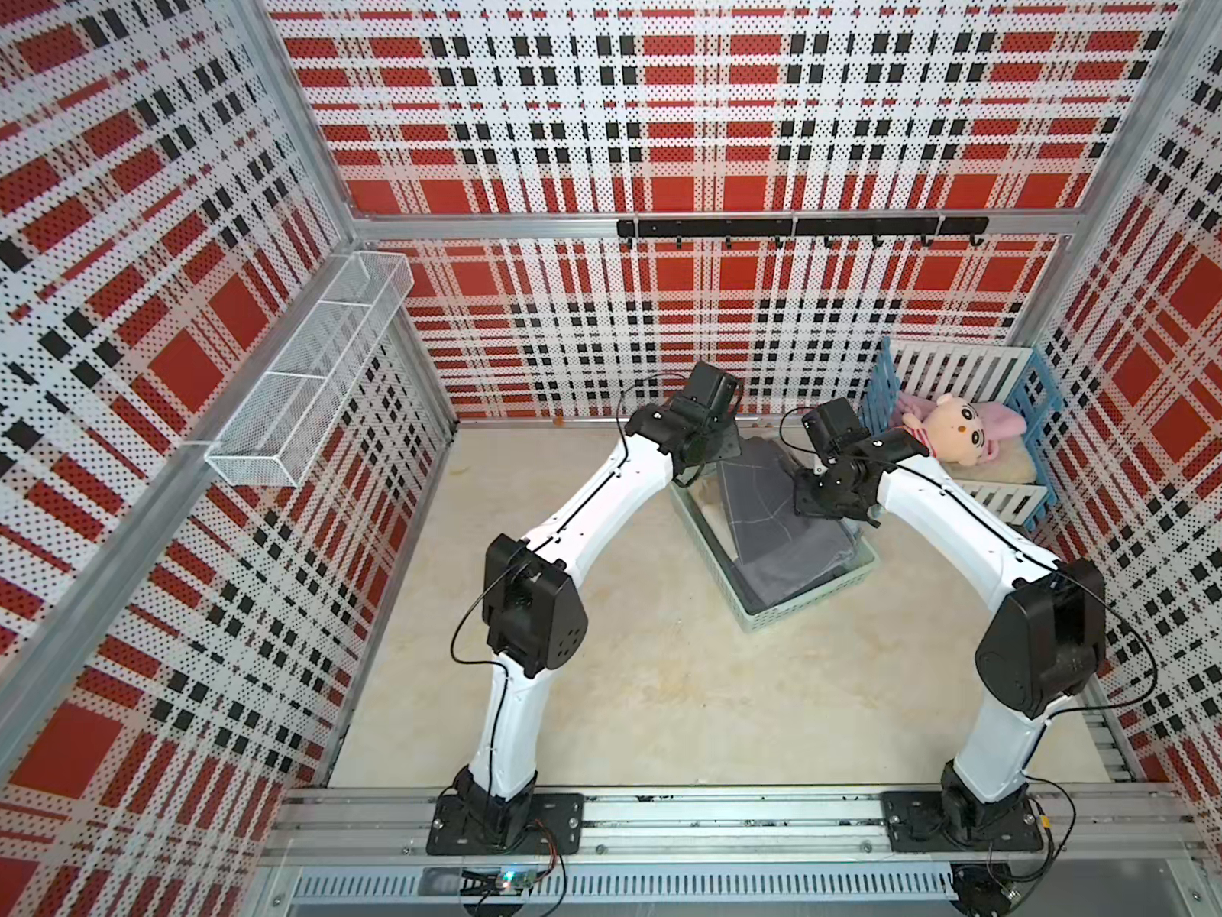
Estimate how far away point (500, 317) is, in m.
1.079
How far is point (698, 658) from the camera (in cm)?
90.1
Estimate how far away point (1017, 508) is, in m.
1.029
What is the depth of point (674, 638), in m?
0.922
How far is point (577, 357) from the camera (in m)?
1.168
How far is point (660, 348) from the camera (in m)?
1.161
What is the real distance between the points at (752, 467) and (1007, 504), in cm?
48.3
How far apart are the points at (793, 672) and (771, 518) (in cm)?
24.7
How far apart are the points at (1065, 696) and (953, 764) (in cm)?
19.1
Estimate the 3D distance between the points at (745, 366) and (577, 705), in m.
0.740
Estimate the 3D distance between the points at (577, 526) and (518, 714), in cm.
21.5
